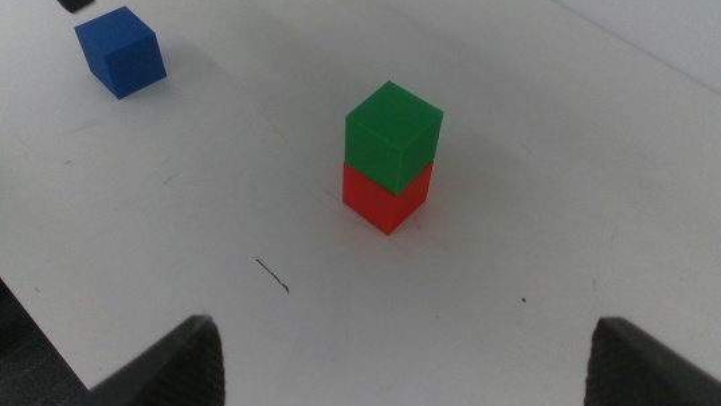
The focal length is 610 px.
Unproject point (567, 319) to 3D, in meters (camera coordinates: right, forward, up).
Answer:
(0.153, 0.449, -0.086)

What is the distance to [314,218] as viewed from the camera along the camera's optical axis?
49.0cm

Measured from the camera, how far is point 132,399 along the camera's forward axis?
8.4 centimetres

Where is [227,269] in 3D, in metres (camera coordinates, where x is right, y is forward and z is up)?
(-0.100, 0.460, -0.050)

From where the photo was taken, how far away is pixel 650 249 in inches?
19.33

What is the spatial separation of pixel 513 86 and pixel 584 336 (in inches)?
9.95

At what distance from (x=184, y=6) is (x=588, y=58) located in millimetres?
416

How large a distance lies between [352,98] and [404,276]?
0.188 m

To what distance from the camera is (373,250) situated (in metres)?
0.475

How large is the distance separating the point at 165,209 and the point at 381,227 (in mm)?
173

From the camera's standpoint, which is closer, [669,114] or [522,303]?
[522,303]

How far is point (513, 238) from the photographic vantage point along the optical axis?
48.8 cm

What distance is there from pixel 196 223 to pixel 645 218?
0.369 meters

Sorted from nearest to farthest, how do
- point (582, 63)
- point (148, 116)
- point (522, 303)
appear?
point (522, 303) < point (148, 116) < point (582, 63)

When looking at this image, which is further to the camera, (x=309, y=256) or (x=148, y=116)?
(x=148, y=116)

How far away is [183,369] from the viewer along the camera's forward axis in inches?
3.81

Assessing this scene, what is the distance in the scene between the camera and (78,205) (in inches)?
19.23

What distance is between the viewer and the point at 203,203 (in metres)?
0.494

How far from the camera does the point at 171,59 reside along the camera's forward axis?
0.585 metres

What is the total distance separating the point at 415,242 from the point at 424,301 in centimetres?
5.2

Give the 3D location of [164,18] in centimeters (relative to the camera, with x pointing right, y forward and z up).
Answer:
(-19.7, 61.6, 18.6)

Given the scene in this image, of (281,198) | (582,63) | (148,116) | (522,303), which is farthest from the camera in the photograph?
(582,63)

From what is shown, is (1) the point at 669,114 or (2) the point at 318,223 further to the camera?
(1) the point at 669,114
